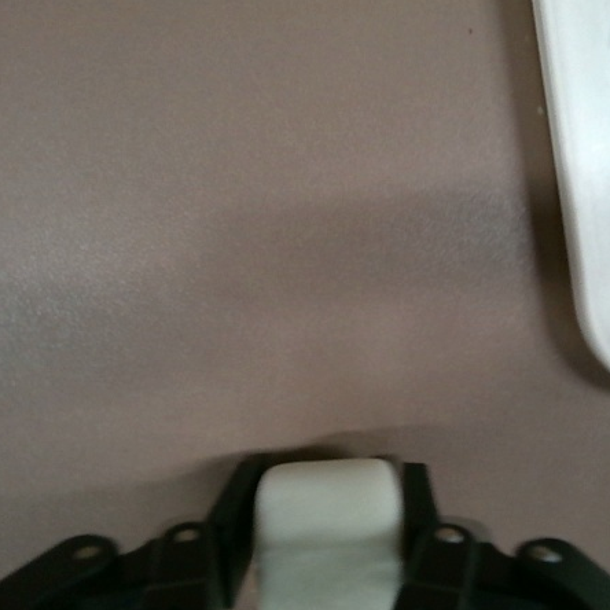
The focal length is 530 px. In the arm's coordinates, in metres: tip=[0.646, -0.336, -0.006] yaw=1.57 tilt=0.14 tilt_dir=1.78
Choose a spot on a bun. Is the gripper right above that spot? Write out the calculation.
Bun: at (329, 518)
Spot straight below the gripper: (330, 512)
Offset right in the image ~ -0.003 m
Offset up in the image ~ 0.016 m
Image right, in the arm's axes = (cos(yaw), sin(yaw)) = (cos(1.57), sin(1.57)) = (0.001, 1.000)
Image up, in the arm's axes = (-sin(yaw), cos(yaw)) = (-1.000, 0.001)
Move = offset right * image right + offset up * image up = -0.003 * (0.001, 1.000) + 0.016 * (-1.000, 0.001) = (-0.016, -0.003) m
Target = tip + move = (0.646, -0.336) + (-0.016, -0.003) = (0.630, -0.339) m
Distance to move = sqrt((-0.016)**2 + (-0.003)**2) = 0.016 m
Lined up (within 0.02 m)? 0.016 < 0.02, so yes
